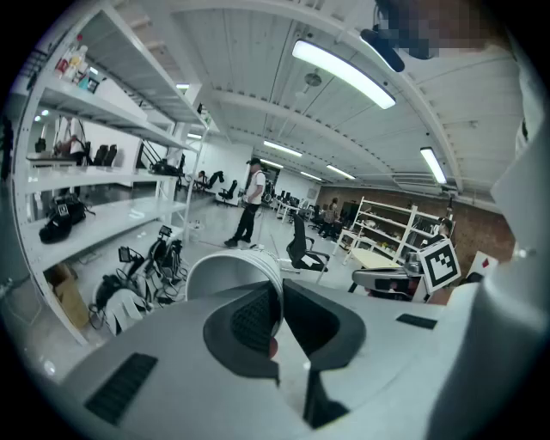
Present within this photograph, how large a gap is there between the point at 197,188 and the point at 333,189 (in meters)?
5.852

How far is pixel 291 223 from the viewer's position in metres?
5.739

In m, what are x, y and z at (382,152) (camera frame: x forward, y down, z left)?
(2.634, -1.725, -2.794)

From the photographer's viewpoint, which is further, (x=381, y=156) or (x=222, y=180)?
(x=222, y=180)

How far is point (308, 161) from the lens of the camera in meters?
5.037

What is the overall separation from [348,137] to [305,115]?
120.1 centimetres

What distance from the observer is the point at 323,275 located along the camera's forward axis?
88.34 inches

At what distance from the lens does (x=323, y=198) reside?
18.494 ft

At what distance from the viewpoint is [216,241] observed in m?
2.324

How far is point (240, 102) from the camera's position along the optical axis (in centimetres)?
206.7

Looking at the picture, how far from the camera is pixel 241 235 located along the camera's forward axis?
264.9cm

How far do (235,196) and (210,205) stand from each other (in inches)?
46.35

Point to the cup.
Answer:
[230, 274]

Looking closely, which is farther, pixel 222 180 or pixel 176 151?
pixel 222 180

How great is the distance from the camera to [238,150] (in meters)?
5.092

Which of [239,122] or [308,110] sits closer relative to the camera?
[308,110]

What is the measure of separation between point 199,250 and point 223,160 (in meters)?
4.473

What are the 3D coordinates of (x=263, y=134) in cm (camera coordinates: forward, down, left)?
(402.9, -289.7, 46.4)
